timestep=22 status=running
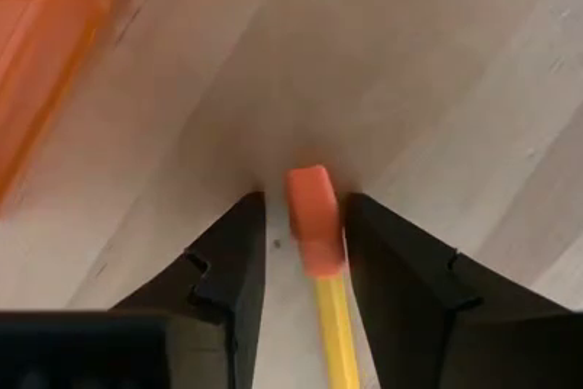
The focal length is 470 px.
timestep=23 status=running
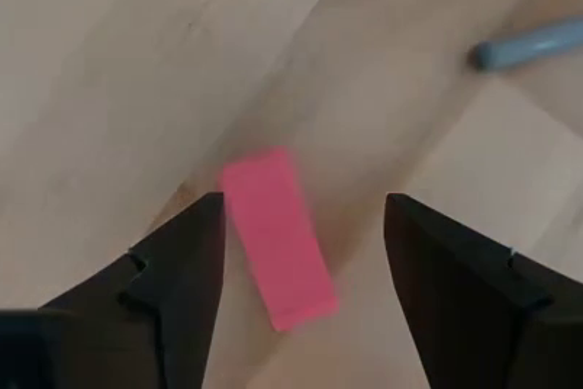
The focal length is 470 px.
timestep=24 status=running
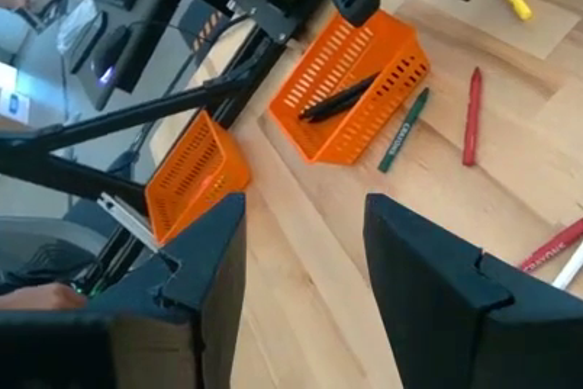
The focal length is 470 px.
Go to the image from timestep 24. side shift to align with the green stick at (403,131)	11.7 cm to the right.
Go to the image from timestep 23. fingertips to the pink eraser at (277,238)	2.5 cm.
